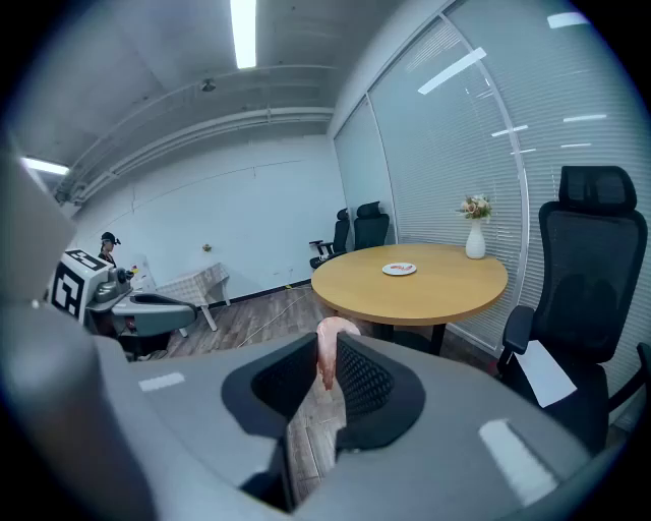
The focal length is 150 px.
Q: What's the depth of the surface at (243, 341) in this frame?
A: about 54.3 in
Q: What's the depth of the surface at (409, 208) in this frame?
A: about 47.8 in
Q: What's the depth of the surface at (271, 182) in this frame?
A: about 87.9 in
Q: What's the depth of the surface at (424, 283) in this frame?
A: about 19.4 in
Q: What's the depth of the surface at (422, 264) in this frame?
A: about 26.5 in
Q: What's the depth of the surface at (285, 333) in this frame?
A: about 57.4 in
